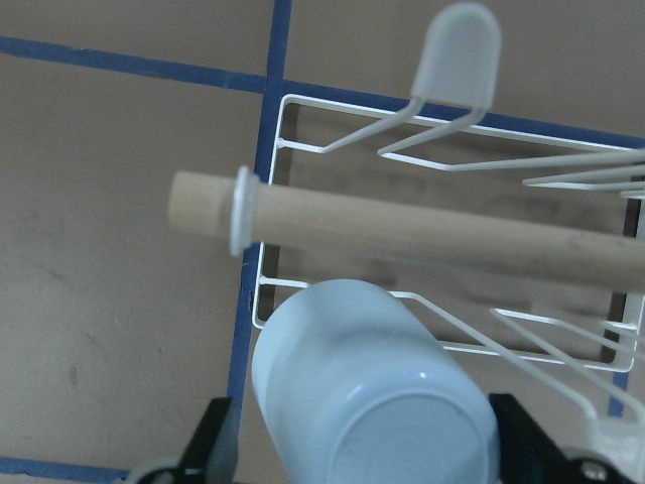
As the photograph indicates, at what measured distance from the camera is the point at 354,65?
0.27 m

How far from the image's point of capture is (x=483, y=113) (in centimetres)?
26.5

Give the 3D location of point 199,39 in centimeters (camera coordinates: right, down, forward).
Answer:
(-7.3, -11.2, 26.3)

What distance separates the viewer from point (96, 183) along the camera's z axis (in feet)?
0.86

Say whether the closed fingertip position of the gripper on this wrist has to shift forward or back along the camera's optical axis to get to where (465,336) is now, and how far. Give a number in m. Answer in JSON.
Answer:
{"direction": "forward", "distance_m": 0.122}

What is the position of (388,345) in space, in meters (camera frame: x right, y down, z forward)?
(0.017, 0.030, 0.130)

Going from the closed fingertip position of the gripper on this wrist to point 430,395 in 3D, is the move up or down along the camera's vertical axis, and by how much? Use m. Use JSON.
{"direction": "up", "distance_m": 0.020}

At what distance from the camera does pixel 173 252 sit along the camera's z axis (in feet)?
0.88

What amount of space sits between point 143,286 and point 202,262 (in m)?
0.04

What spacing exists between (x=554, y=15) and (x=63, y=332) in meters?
0.34

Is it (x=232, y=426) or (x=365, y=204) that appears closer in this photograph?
(x=365, y=204)

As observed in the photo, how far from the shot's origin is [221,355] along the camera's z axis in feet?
0.89

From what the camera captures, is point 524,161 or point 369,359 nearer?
point 369,359

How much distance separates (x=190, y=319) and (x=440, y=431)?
0.19 meters

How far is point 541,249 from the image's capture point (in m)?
0.10

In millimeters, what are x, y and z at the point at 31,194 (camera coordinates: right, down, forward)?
(-167, -25, 261)

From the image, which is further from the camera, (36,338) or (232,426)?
(36,338)

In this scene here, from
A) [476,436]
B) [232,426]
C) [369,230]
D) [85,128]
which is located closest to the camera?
[369,230]

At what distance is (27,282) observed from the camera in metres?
0.26

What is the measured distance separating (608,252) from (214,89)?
22.3 cm

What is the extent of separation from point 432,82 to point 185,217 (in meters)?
0.07

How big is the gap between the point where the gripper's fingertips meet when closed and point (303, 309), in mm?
44

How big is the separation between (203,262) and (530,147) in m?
0.20

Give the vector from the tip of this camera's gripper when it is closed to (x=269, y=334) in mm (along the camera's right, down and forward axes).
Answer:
(-35, -21, 30)

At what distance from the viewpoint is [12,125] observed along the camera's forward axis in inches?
10.17

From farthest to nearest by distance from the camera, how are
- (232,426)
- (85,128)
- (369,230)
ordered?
(85,128) → (232,426) → (369,230)

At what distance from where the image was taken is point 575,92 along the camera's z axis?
0.914ft
